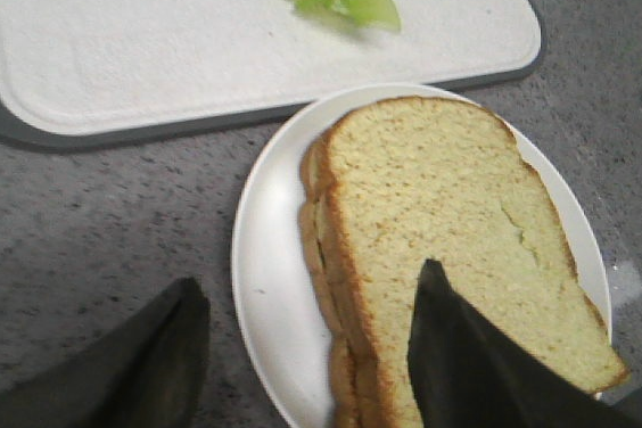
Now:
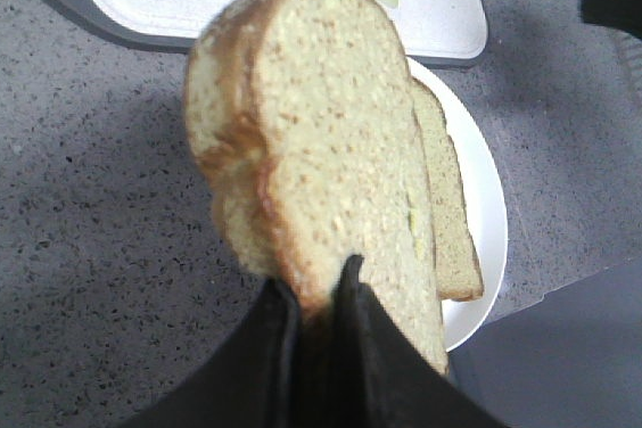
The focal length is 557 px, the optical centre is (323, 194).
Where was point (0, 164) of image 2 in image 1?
out of view
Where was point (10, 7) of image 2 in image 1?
out of view
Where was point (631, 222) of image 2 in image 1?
out of view
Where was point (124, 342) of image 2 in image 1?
out of view
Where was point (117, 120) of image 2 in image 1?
[48, 246]
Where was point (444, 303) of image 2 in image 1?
hidden
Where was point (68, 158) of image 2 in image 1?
out of view
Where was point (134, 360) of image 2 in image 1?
out of view
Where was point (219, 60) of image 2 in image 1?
moved
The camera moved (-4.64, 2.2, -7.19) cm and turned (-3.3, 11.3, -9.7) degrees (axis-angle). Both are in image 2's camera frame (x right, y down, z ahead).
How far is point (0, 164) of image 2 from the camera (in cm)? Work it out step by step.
Same point in image 1: out of view, so can't triangulate
Depth by eye ≈ 22.5 cm
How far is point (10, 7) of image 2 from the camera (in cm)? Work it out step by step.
Same point in image 1: out of view, so can't triangulate
Depth by eye ≈ 24.3 cm
